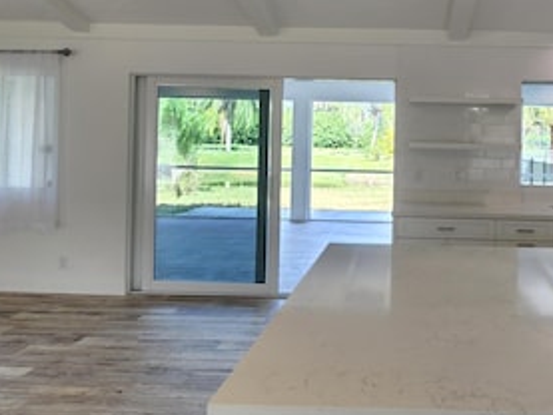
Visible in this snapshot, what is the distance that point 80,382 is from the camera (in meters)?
3.67

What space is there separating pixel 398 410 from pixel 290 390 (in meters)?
0.20

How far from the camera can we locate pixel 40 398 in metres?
3.49

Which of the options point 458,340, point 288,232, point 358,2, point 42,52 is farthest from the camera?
point 288,232

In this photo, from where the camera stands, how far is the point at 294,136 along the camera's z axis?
1001 cm

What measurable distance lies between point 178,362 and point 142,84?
8.16ft

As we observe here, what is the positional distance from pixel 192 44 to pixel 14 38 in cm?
140

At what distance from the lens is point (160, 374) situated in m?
3.73

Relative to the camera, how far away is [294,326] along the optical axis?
5.14 ft

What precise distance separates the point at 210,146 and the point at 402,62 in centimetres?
172

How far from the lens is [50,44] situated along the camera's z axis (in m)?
5.38

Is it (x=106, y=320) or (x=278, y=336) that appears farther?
(x=106, y=320)

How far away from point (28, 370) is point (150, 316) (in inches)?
42.8

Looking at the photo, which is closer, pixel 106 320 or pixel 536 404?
pixel 536 404

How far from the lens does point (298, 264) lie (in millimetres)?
6690

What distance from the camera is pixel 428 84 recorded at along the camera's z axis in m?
4.77

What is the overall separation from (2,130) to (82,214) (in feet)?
2.88

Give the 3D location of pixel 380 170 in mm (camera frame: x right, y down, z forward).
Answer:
(1664, -594, 9881)

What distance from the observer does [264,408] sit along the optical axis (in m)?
1.12

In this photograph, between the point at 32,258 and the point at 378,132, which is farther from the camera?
the point at 378,132

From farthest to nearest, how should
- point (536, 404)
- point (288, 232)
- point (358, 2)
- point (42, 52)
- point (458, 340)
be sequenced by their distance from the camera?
point (288, 232) → point (42, 52) → point (358, 2) → point (458, 340) → point (536, 404)

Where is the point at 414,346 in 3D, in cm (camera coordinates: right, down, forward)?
(31, 30, 139)

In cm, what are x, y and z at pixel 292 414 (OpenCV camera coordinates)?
(4, 34, 110)
